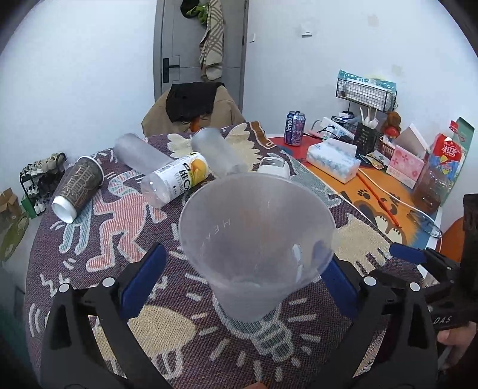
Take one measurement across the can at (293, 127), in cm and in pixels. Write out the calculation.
Actual span ≈ 6.6 cm
Opposite edges: (284, 126), (304, 129)
Span in the image = √((304 - 284)² + (129 - 126)²) = 20 px
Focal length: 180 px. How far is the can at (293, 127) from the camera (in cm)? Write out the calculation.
Distance from the camera = focal length · actual span / span in the image = 180 · 6.6 / 20 = 59.4 cm
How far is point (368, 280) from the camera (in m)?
0.063
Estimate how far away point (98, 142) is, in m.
1.321
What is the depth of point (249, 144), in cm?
56.3
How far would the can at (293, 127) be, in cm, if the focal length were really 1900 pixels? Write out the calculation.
Distance from the camera = focal length · actual span / span in the image = 1900 · 6.6 / 20 = 627.0 cm
